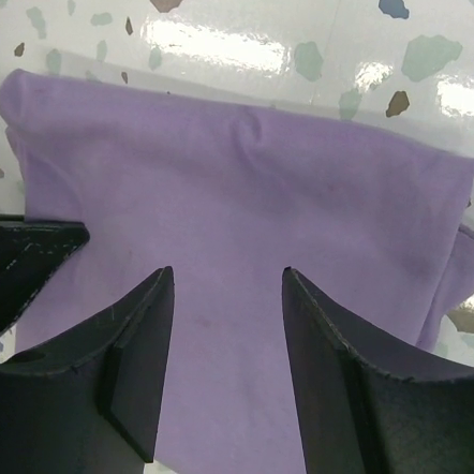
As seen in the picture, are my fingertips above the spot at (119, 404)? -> Yes
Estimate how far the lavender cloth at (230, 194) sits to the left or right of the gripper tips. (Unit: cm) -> 0.1 centimetres right
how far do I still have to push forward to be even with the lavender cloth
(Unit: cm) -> Approximately 7.4 centimetres
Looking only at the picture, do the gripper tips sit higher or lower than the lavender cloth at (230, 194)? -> Lower
